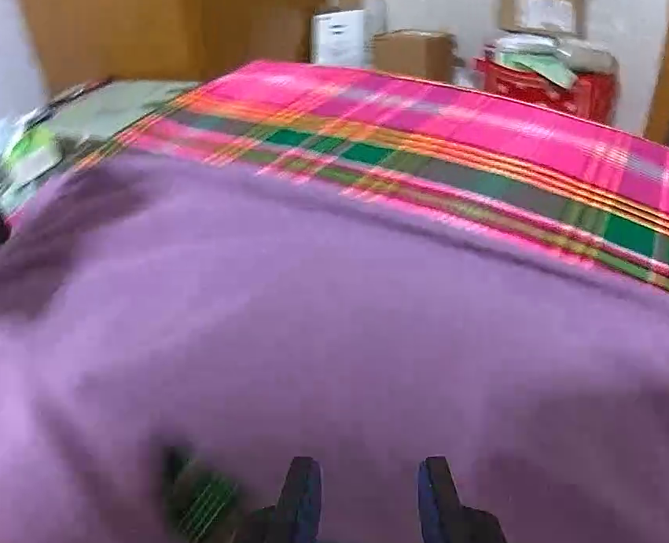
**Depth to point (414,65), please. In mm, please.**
~1073 mm

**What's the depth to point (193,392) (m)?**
~0.206 m

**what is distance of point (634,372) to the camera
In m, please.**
~0.190 m

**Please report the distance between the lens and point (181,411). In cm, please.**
~19.9 cm

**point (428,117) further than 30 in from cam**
Nope

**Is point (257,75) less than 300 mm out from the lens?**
Nope

